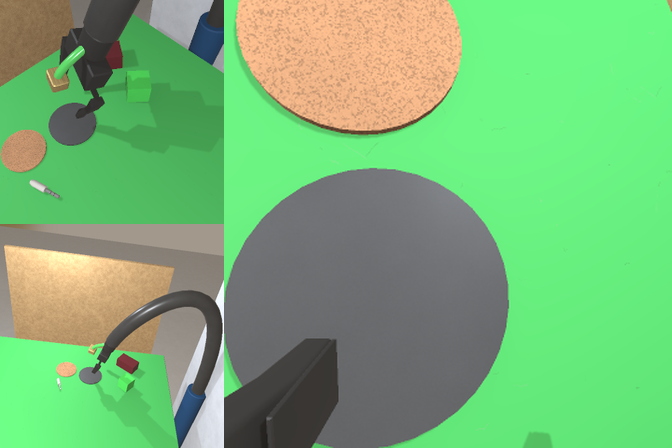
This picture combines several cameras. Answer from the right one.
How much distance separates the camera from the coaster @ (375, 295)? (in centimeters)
I'd say 13.3cm.

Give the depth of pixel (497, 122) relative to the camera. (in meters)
Maybe 0.159m.

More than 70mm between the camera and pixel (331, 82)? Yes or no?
Yes.

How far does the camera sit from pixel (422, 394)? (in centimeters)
Pixel (422, 394) sits about 12.9cm away.

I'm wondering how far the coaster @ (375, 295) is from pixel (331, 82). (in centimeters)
My estimate is 8.8cm.

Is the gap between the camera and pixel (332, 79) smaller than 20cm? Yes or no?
Yes.

